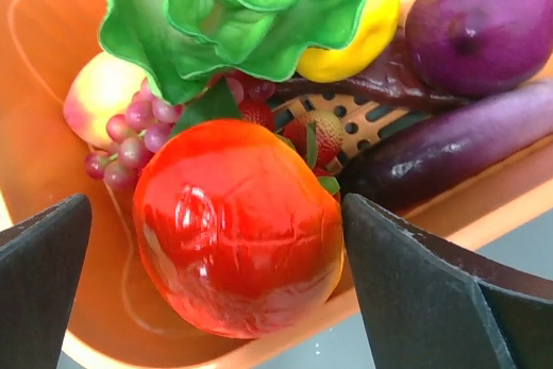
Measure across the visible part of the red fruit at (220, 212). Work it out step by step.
Real span ~ 7.7 cm
Edge pixels: (166, 144), (303, 316)
Span in the image = sqrt((303 - 166)**2 + (316 - 144)**2) = 220 px
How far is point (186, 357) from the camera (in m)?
0.170
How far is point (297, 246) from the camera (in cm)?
13.3
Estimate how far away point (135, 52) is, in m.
0.180
